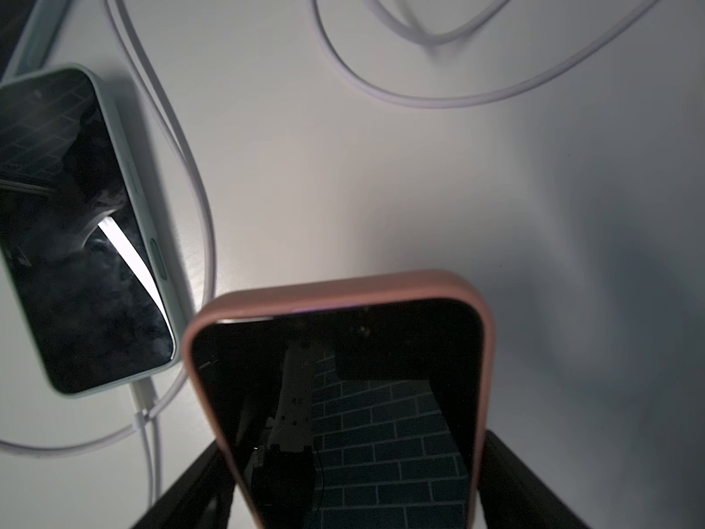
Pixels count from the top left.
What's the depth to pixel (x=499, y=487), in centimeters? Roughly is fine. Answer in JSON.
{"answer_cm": 7}
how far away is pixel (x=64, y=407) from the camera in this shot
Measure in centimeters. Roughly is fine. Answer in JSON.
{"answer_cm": 16}
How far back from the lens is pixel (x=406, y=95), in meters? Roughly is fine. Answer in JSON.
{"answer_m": 0.16}
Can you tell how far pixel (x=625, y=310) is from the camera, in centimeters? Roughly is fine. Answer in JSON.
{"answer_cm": 16}
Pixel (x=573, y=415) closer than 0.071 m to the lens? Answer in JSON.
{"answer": false}
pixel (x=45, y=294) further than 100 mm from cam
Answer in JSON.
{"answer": true}
